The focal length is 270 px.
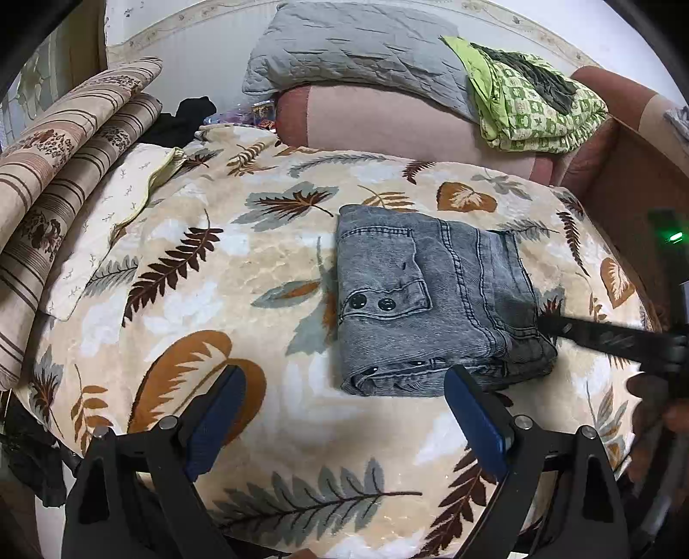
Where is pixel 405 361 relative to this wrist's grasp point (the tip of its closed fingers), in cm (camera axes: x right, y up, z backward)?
(4.4, -1.2, -4.9)

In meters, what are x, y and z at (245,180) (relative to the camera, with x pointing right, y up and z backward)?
(-0.182, 0.213, -0.434)

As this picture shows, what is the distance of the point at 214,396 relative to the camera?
0.085m

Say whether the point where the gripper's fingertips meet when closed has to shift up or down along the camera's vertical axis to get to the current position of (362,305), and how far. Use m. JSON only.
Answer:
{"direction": "up", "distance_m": 0.026}

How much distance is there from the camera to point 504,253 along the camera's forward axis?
0.272 m

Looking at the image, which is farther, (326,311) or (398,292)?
(326,311)

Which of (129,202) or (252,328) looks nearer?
(252,328)

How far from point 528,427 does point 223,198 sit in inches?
17.99

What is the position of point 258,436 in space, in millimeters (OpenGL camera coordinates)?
(-67, -110, -178)

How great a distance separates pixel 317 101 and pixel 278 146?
0.506 ft

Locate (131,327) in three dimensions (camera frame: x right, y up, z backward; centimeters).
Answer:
(-21.8, -3.2, -20.7)

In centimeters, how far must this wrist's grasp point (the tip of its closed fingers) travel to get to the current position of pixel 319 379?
9.3

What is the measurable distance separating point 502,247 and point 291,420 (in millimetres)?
295

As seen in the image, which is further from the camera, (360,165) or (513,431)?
(360,165)

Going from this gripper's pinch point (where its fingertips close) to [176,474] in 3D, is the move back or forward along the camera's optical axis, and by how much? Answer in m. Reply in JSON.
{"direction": "back", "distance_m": 0.083}

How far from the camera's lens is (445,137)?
535 mm

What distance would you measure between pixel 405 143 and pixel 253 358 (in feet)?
1.964

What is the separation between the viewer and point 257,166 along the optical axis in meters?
0.484

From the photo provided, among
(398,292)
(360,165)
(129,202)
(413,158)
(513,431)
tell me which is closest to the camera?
(513,431)

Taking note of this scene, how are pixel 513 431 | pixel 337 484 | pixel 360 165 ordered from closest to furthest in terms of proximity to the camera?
pixel 513 431, pixel 337 484, pixel 360 165

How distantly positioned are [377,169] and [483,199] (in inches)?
8.61

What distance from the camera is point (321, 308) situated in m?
0.261

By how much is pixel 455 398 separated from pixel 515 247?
0.895 ft

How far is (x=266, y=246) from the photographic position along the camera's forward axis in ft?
1.032

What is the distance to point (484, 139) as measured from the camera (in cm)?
51.5

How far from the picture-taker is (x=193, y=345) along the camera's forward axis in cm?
22.1

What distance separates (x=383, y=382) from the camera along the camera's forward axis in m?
0.184
